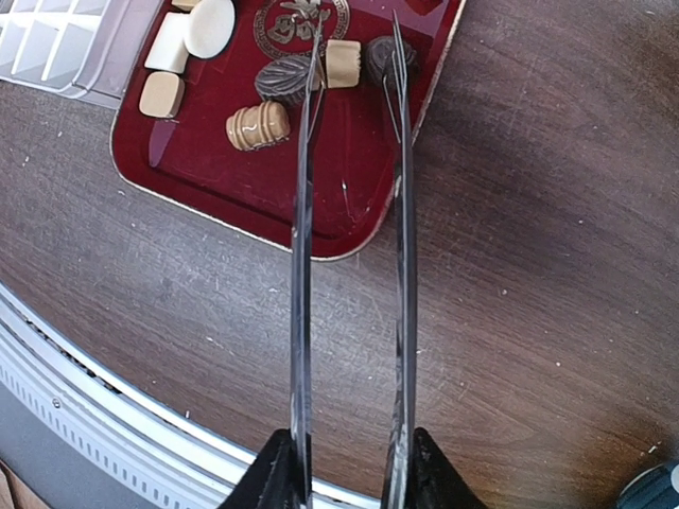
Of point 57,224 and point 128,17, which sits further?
point 57,224

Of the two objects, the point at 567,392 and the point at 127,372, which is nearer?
the point at 567,392

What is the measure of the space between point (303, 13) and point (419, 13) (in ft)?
0.210

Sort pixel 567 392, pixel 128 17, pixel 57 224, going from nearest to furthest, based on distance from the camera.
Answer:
1. pixel 128 17
2. pixel 567 392
3. pixel 57 224

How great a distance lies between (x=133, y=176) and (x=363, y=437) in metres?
0.213

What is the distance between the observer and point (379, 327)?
0.195 meters

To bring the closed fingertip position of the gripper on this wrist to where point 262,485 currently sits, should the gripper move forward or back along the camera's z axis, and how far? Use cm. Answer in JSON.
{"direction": "back", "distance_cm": 2.9}

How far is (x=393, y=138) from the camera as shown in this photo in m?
0.177

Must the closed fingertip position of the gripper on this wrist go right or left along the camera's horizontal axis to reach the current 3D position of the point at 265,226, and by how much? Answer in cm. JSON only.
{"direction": "left", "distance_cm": 4.2}

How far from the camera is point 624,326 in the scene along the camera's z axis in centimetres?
17.7

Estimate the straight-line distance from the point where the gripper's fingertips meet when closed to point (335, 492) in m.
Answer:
0.173

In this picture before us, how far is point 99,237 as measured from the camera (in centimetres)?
21.1

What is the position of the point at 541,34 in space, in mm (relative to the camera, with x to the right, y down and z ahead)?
(112, -124, 157)

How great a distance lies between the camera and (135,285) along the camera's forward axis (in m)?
0.212

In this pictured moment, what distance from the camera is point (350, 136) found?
179 mm

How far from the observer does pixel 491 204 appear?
17.8 centimetres

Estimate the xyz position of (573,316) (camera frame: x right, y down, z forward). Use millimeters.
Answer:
(135, 38, 180)

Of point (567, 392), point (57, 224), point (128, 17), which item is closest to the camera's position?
point (128, 17)

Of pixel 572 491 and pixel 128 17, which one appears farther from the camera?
pixel 572 491

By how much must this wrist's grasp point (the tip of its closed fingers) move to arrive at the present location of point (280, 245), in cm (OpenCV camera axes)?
(-3.3, -5.8, 8.2)

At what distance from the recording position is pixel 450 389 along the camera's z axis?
0.644ft

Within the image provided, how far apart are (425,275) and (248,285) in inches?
3.90

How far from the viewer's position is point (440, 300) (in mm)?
189

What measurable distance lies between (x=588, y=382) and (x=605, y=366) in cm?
1.5

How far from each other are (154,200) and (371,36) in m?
0.160

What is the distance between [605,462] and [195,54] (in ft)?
1.284

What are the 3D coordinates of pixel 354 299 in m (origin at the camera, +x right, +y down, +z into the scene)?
(0.006, 0.026, 0.195)
